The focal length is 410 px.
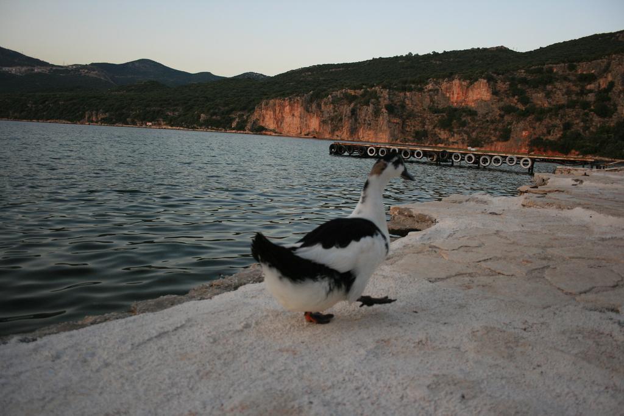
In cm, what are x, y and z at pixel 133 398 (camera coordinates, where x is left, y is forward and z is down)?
(91, 211, 97)

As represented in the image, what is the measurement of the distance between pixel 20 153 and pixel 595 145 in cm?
6171

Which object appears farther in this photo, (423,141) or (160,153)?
(423,141)

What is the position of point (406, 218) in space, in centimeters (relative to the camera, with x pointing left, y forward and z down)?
(-183, 805, 21)

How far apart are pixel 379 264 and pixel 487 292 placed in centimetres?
126

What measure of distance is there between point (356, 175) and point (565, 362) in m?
20.6

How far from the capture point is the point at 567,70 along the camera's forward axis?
66.4 meters

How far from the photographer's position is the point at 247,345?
106 inches

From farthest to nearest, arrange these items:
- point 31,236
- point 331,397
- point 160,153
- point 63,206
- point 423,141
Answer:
point 423,141, point 160,153, point 63,206, point 31,236, point 331,397

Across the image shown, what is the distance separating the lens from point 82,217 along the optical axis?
27.9 feet

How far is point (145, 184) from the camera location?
13672 mm

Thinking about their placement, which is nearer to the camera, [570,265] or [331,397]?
[331,397]

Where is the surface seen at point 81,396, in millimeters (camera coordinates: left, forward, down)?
(1181, 2117, 968)

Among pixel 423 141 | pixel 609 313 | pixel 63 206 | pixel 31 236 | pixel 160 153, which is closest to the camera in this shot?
pixel 609 313

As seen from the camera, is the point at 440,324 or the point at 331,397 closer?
the point at 331,397

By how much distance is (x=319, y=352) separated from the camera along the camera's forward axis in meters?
2.60

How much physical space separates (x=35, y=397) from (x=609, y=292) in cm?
434

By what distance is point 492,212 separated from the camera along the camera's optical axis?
758cm

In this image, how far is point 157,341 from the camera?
9.03ft

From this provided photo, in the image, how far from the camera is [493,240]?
5.39 meters

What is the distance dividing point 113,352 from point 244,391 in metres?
1.00

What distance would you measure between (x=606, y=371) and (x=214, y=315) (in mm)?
2614

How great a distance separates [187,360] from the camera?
2.49 m
